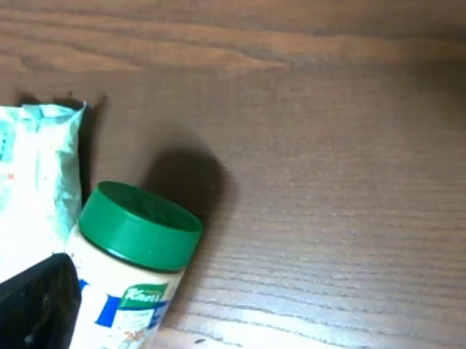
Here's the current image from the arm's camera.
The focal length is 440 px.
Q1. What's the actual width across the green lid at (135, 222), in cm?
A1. Around 6.3 cm across.

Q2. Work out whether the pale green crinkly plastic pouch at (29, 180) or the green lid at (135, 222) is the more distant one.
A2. The pale green crinkly plastic pouch, I'd say.

